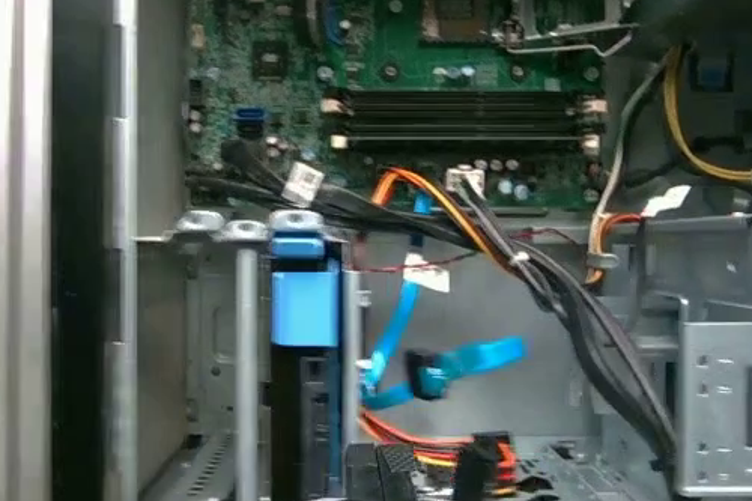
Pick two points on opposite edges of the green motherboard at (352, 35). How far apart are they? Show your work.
Real size ≈ 22.7 cm
Endpoints: (190, 31), (584, 43)
Apparent size = √((584 − 190)² + (43 − 31)²) = 394 px
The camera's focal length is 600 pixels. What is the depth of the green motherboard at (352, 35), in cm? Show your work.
Depth = focal length × real size ÷ apparent size = 600 × 22.7 ÷ 394 = 34.6 cm
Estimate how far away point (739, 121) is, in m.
0.36
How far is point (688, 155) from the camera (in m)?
0.32
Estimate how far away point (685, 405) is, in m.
0.20
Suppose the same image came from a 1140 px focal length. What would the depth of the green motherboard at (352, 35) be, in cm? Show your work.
Depth = focal length × real size ÷ apparent size = 1140 × 22.7 ÷ 394 = 65.7 cm
